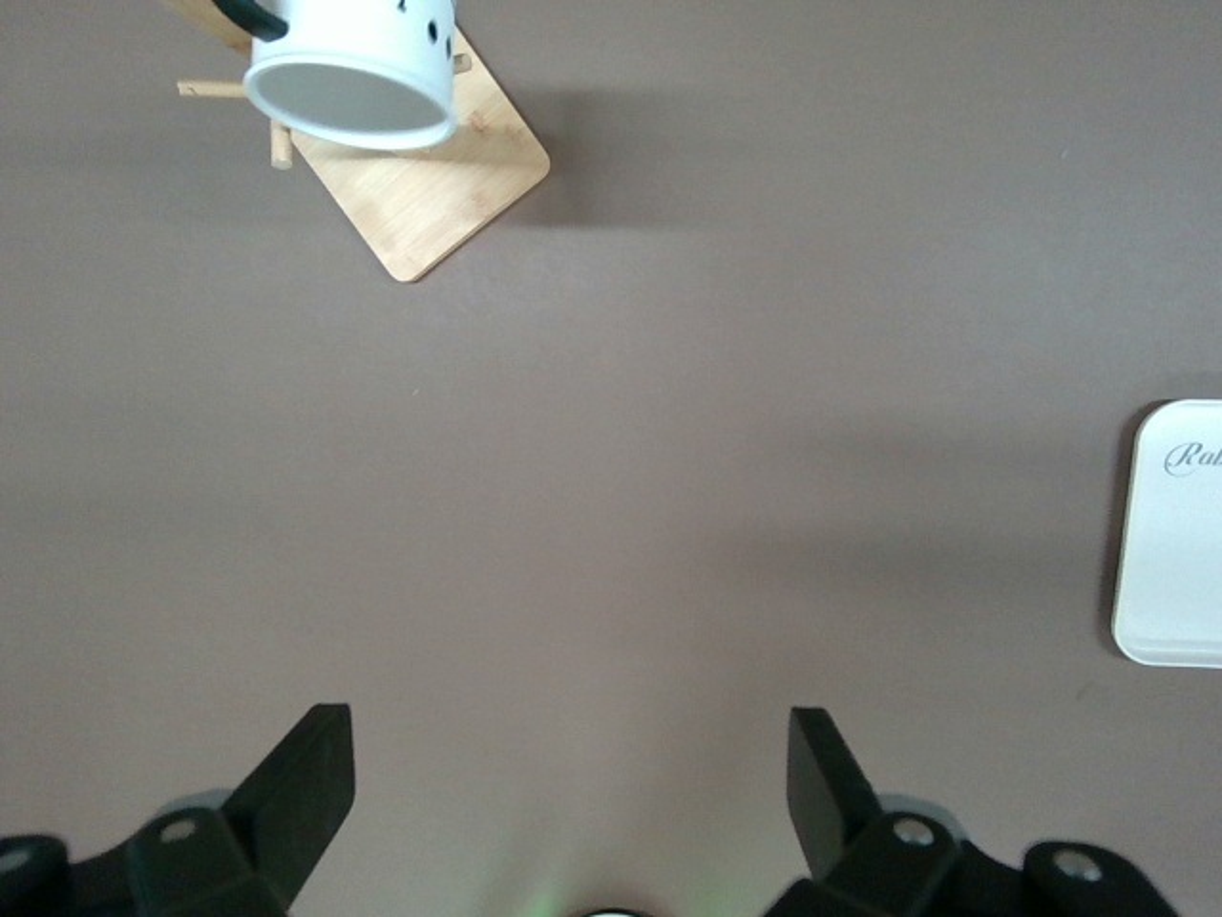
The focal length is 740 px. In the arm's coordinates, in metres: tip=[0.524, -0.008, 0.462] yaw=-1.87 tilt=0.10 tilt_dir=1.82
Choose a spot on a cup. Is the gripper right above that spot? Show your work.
Cup: pixel (350, 71)
Where the gripper would land: (654, 461)
Gap right in the picture: about -0.120 m
Gap up in the picture: about 0.213 m
Picture right, in the arm's axes = (cos(yaw), sin(yaw)) = (cos(-1.87), sin(-1.87)) = (-0.295, -0.956)
Picture up, in the arm's axes = (-sin(yaw), cos(yaw)) = (0.956, -0.295)
Move = gap right * picture right + gap up * picture up = -0.120 * (-0.295, -0.956) + 0.213 * (0.956, -0.295) = (0.239, 0.052) m
Goal = tip + move = (0.524, -0.008) + (0.239, 0.052) = (0.763, 0.044) m
Distance to move = sqrt(0.239^2 + 0.052^2) = 0.245 m
Lined up (within 0.02 m)? 0.245 >= 0.02, so no
